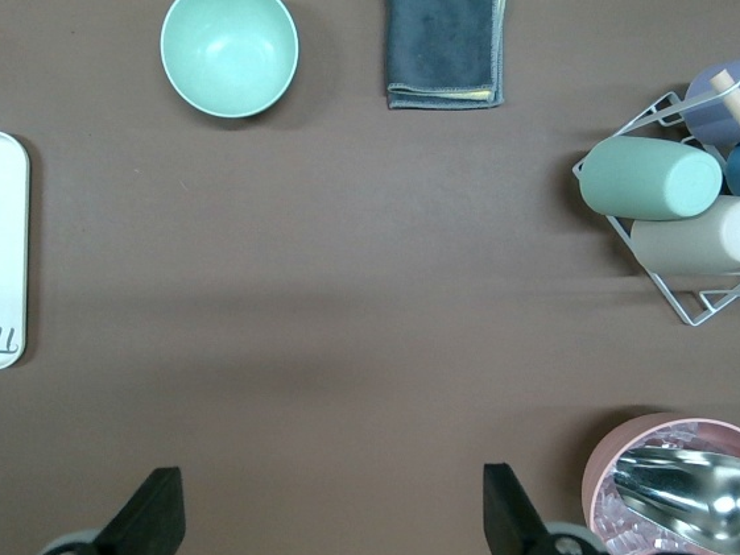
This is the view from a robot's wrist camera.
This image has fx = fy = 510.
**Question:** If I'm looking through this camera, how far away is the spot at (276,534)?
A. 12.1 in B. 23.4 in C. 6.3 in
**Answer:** B

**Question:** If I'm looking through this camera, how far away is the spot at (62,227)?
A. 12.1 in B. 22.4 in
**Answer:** B

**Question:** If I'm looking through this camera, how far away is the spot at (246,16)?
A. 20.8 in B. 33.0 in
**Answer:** A

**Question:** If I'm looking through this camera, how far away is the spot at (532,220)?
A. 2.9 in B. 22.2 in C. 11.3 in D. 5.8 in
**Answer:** B

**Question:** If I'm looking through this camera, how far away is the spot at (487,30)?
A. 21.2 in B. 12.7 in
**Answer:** A

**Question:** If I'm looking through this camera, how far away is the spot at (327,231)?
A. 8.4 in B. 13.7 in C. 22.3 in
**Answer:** C

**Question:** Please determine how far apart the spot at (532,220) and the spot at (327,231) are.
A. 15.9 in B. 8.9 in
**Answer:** B

